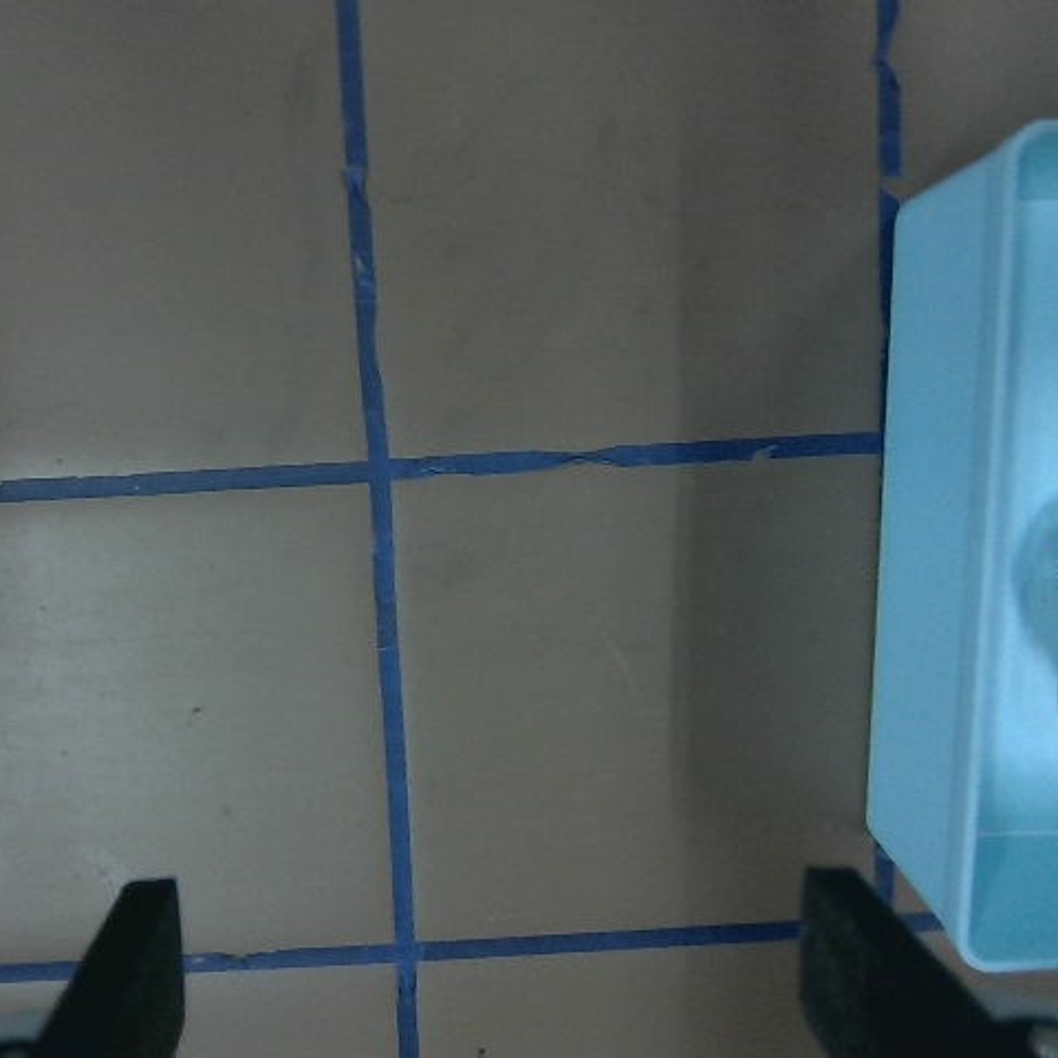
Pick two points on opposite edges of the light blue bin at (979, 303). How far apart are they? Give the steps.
Physical size ≈ 30.8 cm
Edges: (988, 157), (988, 968)
Apparent size = 968 - 157 = 811 px
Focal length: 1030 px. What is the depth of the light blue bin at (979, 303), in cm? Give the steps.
Distance = focal length × physical size / apparent size = 1030 × 30.8 / 811 = 39.1 cm
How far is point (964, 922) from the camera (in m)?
0.397
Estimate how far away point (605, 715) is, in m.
0.489
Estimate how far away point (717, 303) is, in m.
0.461
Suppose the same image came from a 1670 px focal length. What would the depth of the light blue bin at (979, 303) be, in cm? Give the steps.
Distance = focal length × physical size / apparent size = 1670 × 30.8 / 811 = 63.4 cm
